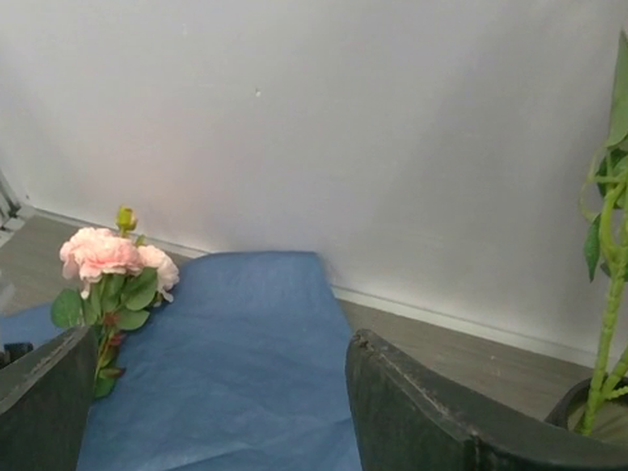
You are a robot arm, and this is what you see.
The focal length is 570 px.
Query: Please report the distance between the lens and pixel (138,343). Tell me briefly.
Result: Measured from the camera, pixel (138,343) is 62.1 centimetres away.
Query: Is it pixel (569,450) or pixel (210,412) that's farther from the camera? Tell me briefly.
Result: Seen from the camera, of pixel (569,450) and pixel (210,412) the further one is pixel (210,412).
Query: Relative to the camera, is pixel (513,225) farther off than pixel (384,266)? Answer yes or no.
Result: no
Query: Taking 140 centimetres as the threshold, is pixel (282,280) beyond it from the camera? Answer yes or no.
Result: no
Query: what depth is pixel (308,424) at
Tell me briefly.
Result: From the lens, pixel (308,424) is about 53.8 centimetres away.
